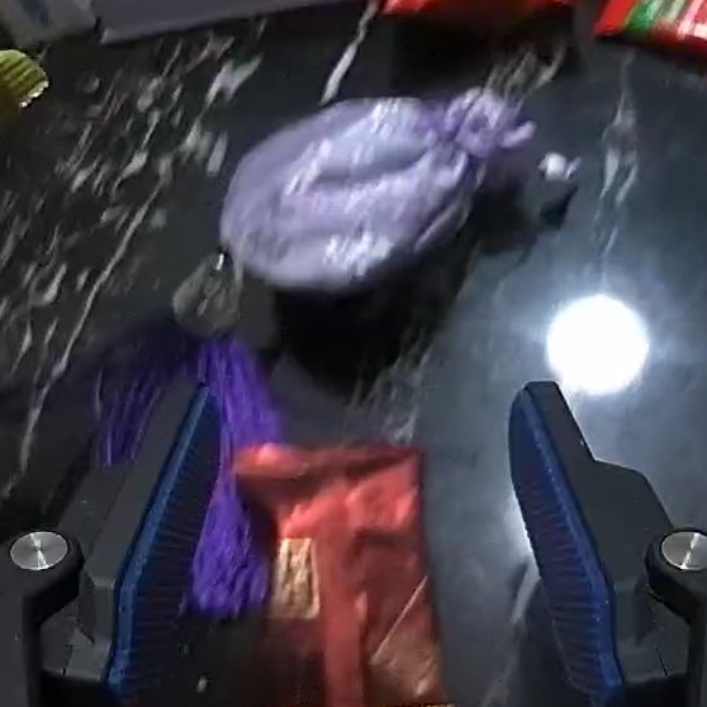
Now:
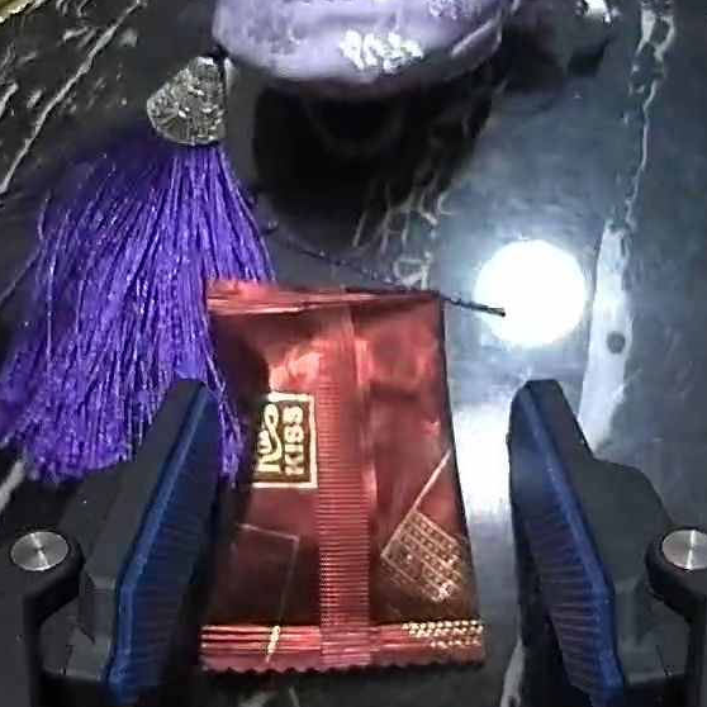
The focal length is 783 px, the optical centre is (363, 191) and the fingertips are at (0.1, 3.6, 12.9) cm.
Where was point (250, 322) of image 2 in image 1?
[265, 483]
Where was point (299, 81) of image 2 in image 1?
[288, 287]
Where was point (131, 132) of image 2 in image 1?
[163, 320]
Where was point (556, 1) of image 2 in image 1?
[519, 168]
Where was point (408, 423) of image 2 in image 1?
[391, 559]
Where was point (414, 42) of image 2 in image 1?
[380, 245]
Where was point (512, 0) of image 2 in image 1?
[476, 177]
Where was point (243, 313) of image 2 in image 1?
[260, 476]
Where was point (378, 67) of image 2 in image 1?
[350, 272]
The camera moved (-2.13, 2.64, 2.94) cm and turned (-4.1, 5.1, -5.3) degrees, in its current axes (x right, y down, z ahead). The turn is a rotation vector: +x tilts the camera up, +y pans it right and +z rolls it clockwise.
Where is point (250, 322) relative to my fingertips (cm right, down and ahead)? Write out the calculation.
Match in image 1: (265, 483)
Lens distortion: too large to triangulate
Depth: about 13.5 cm
Right of the camera = (x - centre x) * depth / focal length = (250 - 363) * 13.5 / 783 = -1.9 cm
Down from the camera = (y - centre y) * depth / focal length = (322 - 191) * 13.5 / 783 = 2.3 cm
From the fingertips = (right, down, depth) - fingertips = (-1.9, 2.3, 13.5) - (0.1, 3.6, 12.9) = (-2.0, -1.3, 0.6) cm
Between the fingers? maybe
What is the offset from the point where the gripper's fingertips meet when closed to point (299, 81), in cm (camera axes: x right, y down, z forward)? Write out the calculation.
Match in image 1: (288, 287)
Lens distortion: small
With the camera's turn undone = (288, 287) rotated by (4.1, -5.1, 5.3) degrees = (212, 221)
Parallax in y = 221 - 81 = 140 px
Pixels from centre = 221 - 191 = 30 px
Depth = (focal length * move down - pixels from centre * move ahead) / parallax = (783 * 2.64 - 30 * 2.94) / 140 = (2067.12 - 88.2) / 140 = 1978.92 / 140 = 14.1 cm
Right of the camera = (x - centre x) * depth / focal length = (299 - 363) * 14.1 / 783 = -1.2 cm
Down from the camera = (y - centre y) * depth / focal length = (81 - 191) * 14.1 / 783 = -2.0 cm
From the fingertips = (right, down, depth) - fingertips = (-1.2, -2.0, 14.1) - (0.1, 3.6, 12.9) = (-1.3, -5.6, 1.2) cm
Between the fingers? no
